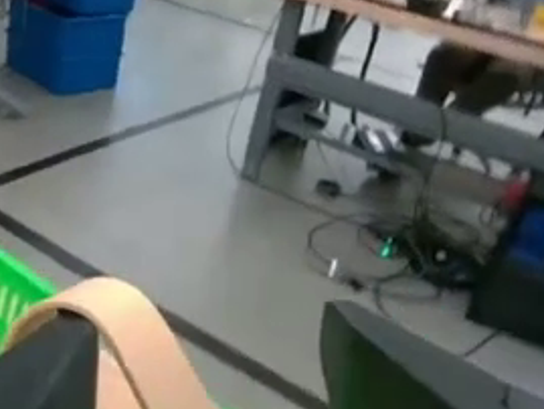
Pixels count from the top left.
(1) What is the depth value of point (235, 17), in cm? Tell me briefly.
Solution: About 494 cm.
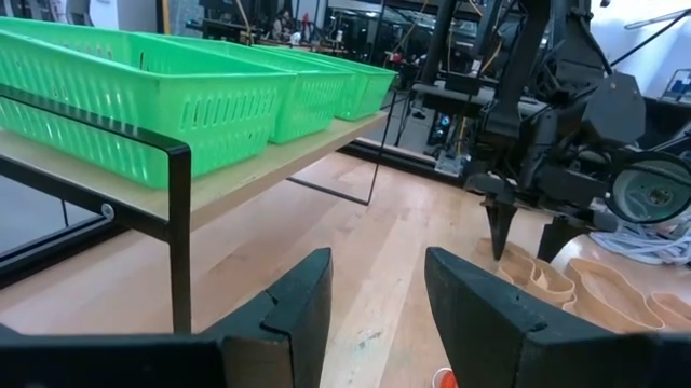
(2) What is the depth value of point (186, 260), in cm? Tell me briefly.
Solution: About 16 cm.
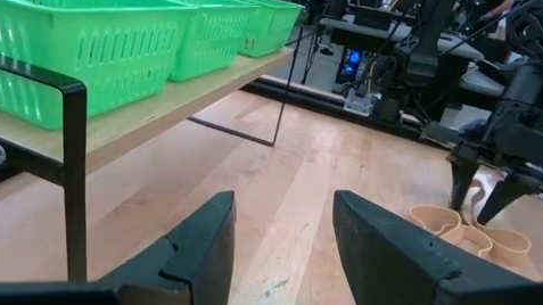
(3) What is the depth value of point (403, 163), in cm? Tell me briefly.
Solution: About 58 cm.
